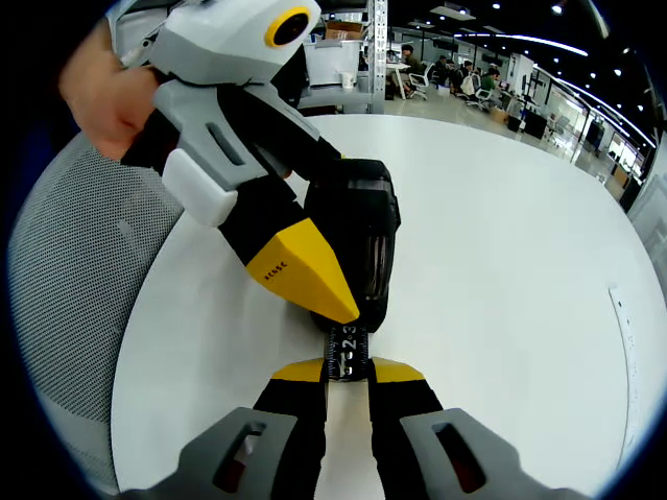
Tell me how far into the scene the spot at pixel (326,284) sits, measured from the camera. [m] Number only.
0.082
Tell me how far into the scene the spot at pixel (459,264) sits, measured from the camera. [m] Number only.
0.162
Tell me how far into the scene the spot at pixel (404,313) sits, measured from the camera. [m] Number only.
0.141
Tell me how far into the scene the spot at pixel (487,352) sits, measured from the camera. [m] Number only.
0.114
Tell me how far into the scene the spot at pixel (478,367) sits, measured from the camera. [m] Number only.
0.109
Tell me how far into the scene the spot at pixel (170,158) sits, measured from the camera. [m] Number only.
0.057
